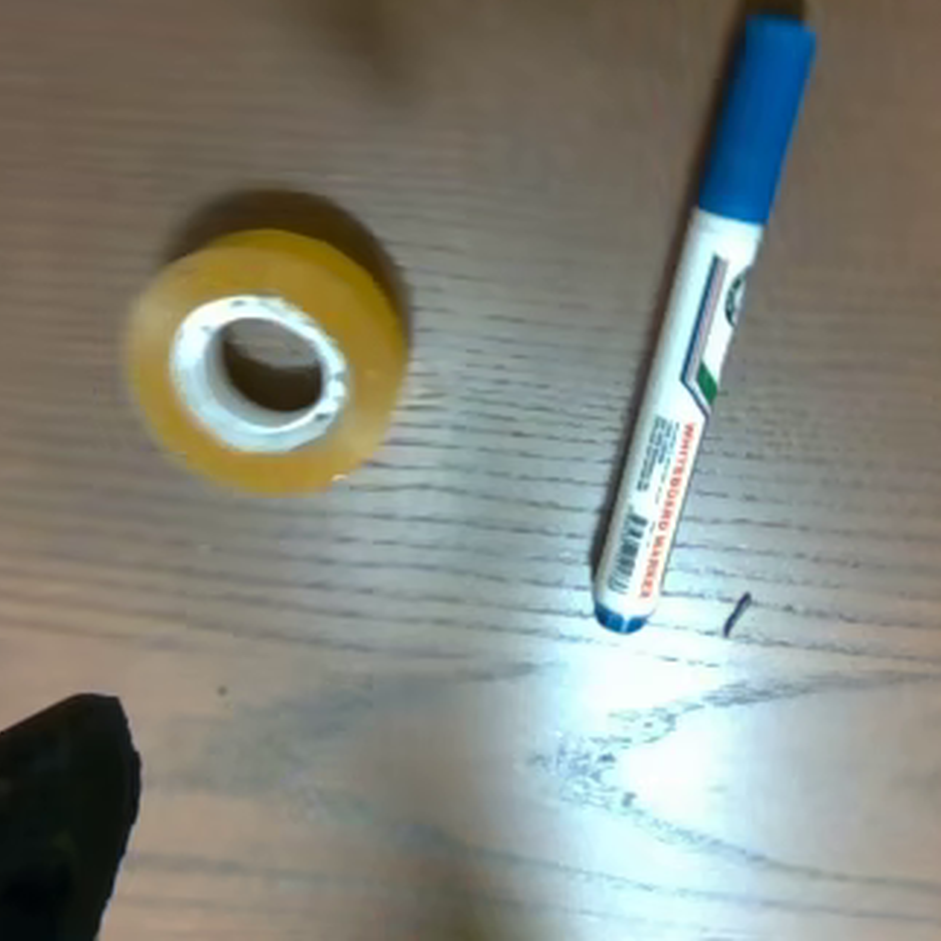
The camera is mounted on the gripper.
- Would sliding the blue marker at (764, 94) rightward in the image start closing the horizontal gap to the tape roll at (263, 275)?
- No.
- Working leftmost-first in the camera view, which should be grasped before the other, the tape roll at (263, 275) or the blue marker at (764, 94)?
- The tape roll.
